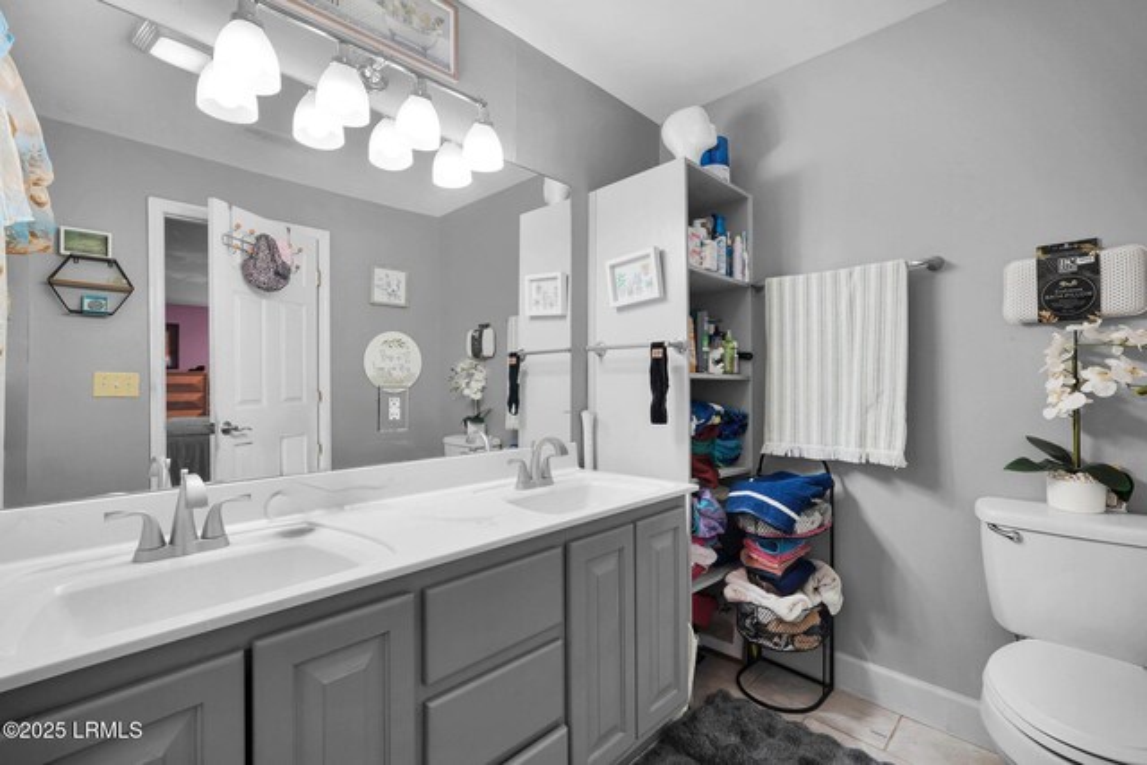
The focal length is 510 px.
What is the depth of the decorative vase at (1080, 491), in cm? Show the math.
Edge pixels: (1045, 493), (1107, 494)
Real size ≈ 18.4 cm
Size in pixels = √((1107 − 1045)² + (494 − 493)²) = 62 px
Depth = focal length × real size / size in pixels = 510 × 18.4 / 62 = 151.4 cm
